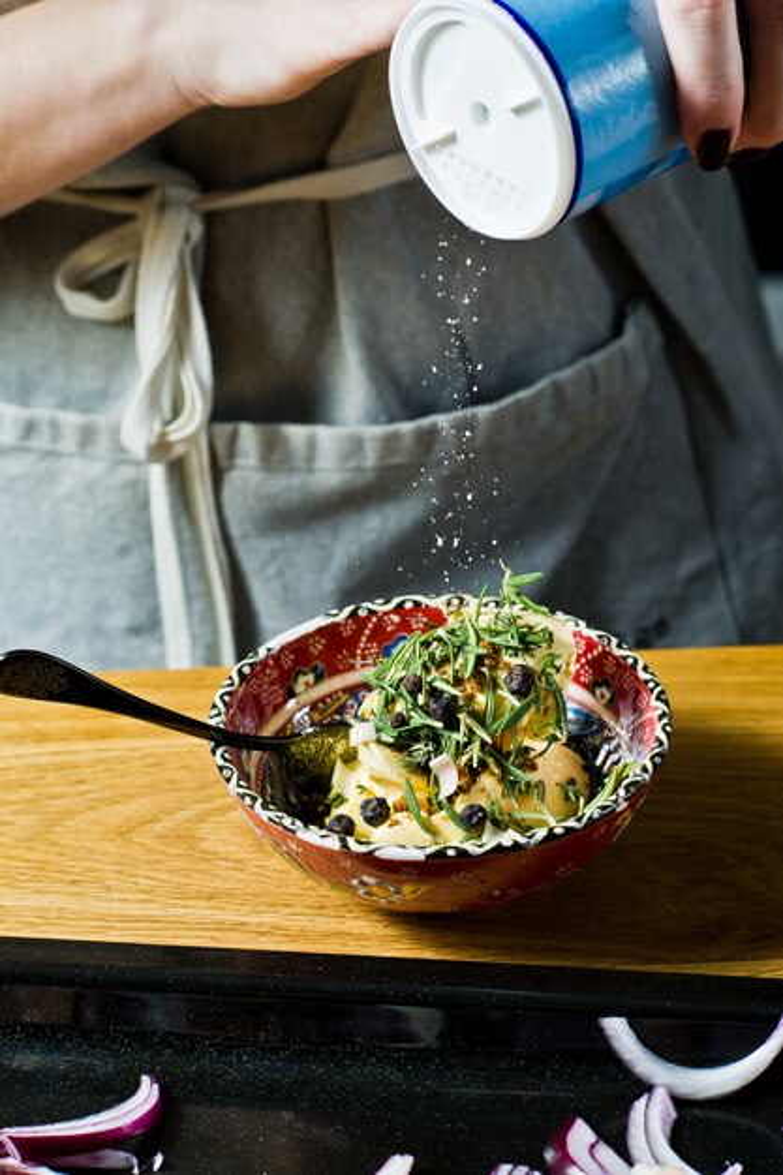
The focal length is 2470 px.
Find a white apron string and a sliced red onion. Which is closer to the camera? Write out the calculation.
White apron string: pixel (179, 359), depth ≈ 111.9 cm
Sliced red onion: pixel (639, 1134), depth ≈ 82.4 cm
Compare the depths: 82.4 < 111.9
Closer: sliced red onion
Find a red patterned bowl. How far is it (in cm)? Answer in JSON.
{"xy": [440, 869], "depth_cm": 83.1}
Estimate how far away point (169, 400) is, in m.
1.12
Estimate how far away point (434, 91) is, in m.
0.83
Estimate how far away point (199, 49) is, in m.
1.01
